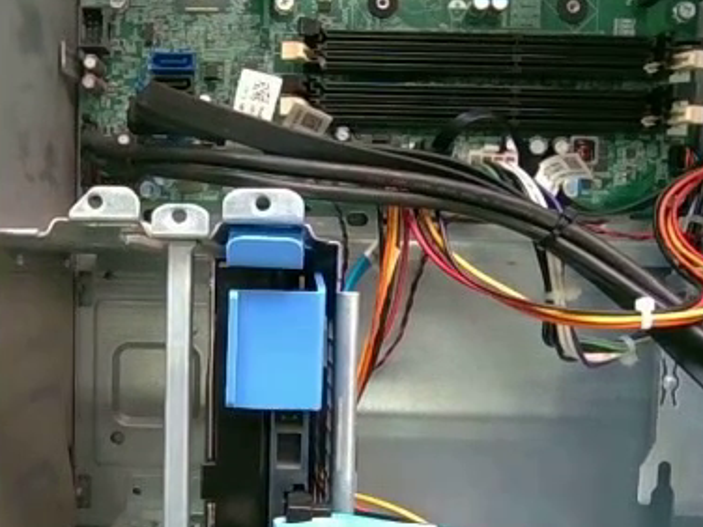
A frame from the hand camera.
**Compare the depth of the point at [34, 524] and the disk at [275, 348]. Which is farther?**
the point at [34, 524]

**Compare the depth of the point at [539, 118] and the point at [21, 305]. Which is farther?**
the point at [539, 118]

**Compare the depth of the point at [298, 354] and the point at [472, 71]. Which is farther?**
the point at [472, 71]

**How far away from the viewer does the point at [475, 58] sit? Roughly is fine.**
30 centimeters

**Tell me how far into the scene the point at [116, 456] sits, measured from the camera. Roughly is fine.**
30 centimeters

**How far apart are the point at [475, 58] and the point at [298, 354] in real space, point to point? Roughly is fine.**
18 centimeters

**How far are the point at [539, 118] and the disk at [275, 348] from each other? Roughly is fine.**
19 centimeters

**Give me the direct distance from the point at [34, 524] to the point at [472, 71]. Roughly is fine.**
23 centimeters

